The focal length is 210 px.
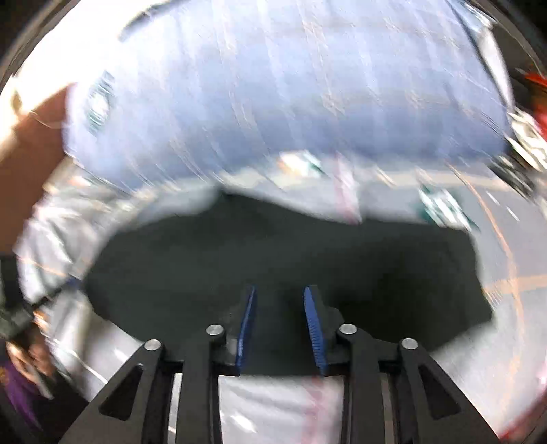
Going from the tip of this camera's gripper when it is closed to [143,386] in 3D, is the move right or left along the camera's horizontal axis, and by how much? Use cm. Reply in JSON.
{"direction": "left", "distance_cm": 4.5}

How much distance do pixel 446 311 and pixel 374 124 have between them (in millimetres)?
322

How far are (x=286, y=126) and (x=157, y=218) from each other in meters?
0.29

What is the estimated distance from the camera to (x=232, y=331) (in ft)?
0.27

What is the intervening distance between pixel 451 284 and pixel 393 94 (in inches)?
12.75

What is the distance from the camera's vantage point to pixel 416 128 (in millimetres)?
296

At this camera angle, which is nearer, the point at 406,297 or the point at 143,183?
the point at 406,297

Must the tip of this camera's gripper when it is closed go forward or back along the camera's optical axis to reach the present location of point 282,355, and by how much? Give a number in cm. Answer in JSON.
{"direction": "forward", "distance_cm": 3.3}

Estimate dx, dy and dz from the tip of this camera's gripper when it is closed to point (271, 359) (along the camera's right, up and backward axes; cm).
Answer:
(-0.7, -7.2, -3.2)

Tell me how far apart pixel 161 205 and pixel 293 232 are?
290 mm

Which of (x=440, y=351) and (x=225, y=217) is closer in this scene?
(x=440, y=351)

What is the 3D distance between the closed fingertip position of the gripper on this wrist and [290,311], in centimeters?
6.5

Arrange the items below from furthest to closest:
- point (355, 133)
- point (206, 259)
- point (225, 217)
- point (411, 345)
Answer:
point (355, 133) → point (225, 217) → point (206, 259) → point (411, 345)

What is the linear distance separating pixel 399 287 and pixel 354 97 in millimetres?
314

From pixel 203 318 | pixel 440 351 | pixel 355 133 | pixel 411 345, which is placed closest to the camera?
pixel 411 345

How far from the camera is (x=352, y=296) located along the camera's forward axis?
0.18 metres

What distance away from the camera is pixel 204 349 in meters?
0.07

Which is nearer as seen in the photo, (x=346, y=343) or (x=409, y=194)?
(x=346, y=343)

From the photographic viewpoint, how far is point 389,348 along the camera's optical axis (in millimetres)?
67

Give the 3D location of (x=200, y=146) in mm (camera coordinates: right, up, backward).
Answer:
(-163, 185, -391)

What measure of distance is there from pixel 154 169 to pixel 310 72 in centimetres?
41.1

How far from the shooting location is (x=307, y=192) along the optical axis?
28.7 cm

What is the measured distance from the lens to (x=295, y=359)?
0.16m

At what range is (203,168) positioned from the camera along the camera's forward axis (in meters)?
0.43

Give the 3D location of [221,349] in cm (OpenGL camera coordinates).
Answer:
(-2.3, -4.6, -7.3)

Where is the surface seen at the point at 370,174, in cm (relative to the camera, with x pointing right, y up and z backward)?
(13.8, 9.1, -28.7)

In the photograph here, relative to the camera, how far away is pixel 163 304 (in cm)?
20.7
